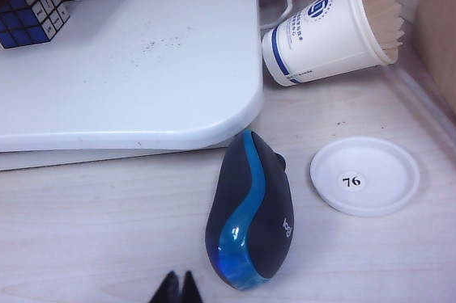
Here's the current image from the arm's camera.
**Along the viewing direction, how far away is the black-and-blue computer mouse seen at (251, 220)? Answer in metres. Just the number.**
0.195

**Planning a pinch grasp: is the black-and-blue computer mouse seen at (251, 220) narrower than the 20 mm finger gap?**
No

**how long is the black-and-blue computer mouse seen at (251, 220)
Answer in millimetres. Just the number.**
86

